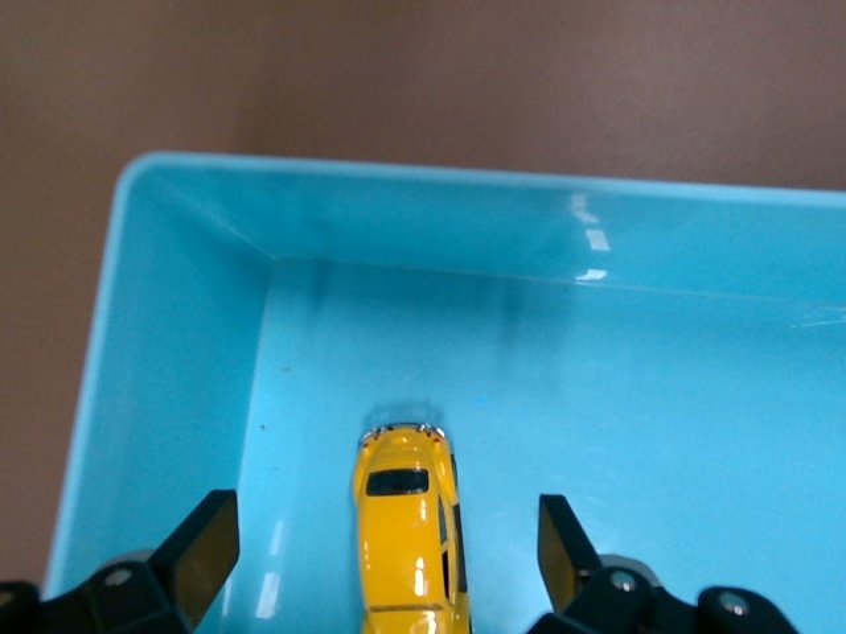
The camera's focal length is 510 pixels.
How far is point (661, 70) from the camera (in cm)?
25.5
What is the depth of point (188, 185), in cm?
18.4
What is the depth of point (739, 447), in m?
0.229
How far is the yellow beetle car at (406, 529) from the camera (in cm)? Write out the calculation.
Actual size ≈ 4.5 cm
Edges: (358, 533), (460, 526)
Size in pixels = sqrt((460 - 358)^2 + (533 - 526)^2) = 102 px
Distance from the camera = focal length * actual size / size in pixels = 510 * 4.5 / 102 = 22.5 cm
